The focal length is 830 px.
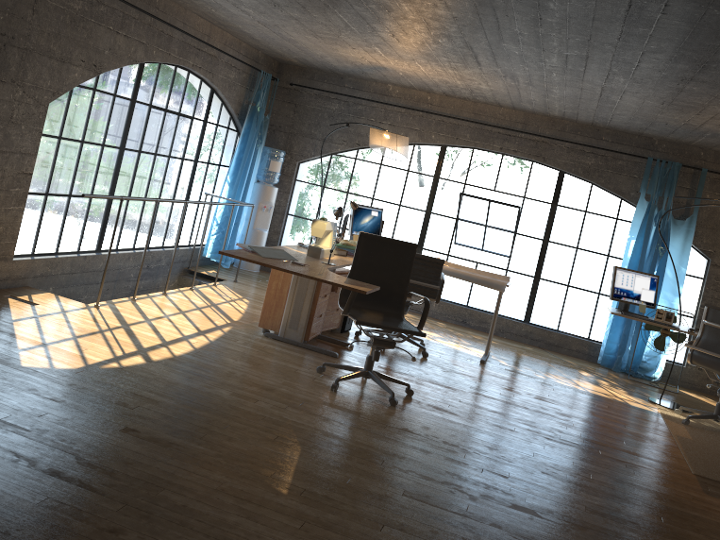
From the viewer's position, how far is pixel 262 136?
9.44m

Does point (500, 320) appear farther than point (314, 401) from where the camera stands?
Yes

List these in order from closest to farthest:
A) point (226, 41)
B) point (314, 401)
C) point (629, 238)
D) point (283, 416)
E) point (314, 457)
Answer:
point (314, 457), point (283, 416), point (314, 401), point (226, 41), point (629, 238)

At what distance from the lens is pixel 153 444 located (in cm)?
382

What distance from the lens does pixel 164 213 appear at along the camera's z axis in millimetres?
34198

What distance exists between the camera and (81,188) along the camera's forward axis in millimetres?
32231

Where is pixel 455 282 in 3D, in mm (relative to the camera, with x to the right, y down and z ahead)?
(2442, 307, 21689)

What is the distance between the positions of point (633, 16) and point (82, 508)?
136 inches

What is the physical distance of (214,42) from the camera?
8.12 meters

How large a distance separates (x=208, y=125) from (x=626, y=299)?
18.3m

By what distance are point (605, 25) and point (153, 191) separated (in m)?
30.0

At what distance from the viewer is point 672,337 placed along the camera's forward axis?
8.77 meters

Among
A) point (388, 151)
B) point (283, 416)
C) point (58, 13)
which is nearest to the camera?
point (283, 416)

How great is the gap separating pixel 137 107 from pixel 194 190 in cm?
1382

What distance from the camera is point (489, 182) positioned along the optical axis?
23022mm

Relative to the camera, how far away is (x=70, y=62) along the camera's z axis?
234 inches

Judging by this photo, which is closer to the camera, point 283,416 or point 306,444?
point 306,444

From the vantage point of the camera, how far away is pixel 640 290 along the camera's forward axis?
7.77 m

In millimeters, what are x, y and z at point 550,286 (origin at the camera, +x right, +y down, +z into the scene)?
(4442, 362, 19802)

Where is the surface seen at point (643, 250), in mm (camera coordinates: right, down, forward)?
(2969, -214, 8898)

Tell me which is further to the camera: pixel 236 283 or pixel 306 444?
pixel 236 283

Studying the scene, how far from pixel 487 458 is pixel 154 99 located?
32480 millimetres

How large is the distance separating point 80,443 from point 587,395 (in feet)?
16.2
